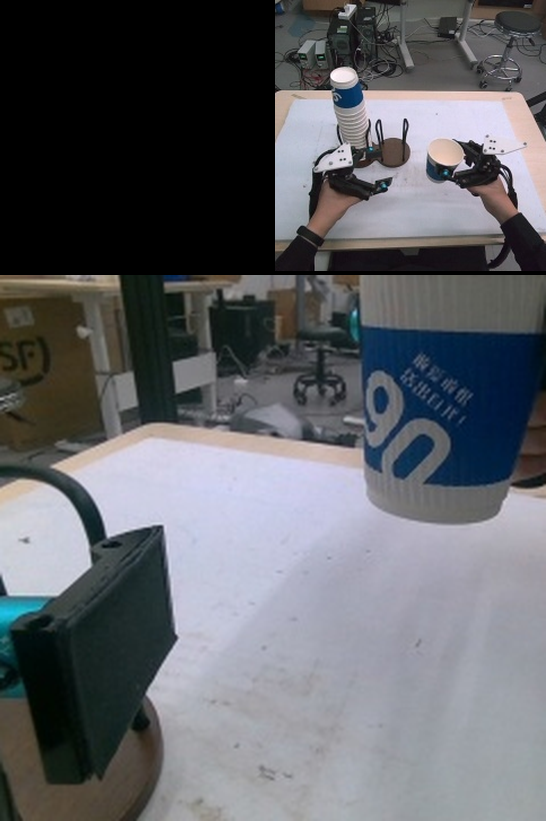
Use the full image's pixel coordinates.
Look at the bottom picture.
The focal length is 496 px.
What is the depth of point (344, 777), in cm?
22.2
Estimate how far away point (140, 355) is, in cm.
129.6
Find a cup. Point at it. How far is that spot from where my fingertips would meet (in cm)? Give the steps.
Where the fingertips would meet: pixel (361, 580), depth ~ 11.4 cm
Cup: pixel (451, 392), depth ~ 16.3 cm
Forward = object depth - fingertip depth = 16.3 - 11.4 = 4.9 cm
Right of the fingertips ~ 3.4 cm
Down from the fingertips ~ -5.9 cm
Straight-line distance = sqrt(forward**2 + right**2 + down**2) = sqrt(4.9**2 + 3.4**2 + (-5.9)**2) = 8.4 cm
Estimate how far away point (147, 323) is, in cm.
124.6
